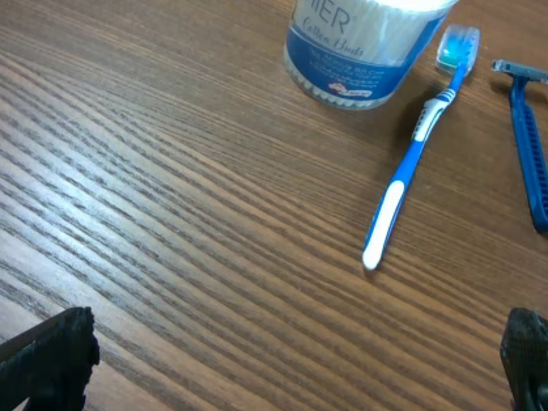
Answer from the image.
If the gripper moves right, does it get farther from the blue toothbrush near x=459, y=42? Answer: No.
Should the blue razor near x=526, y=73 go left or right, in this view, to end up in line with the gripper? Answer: Left.
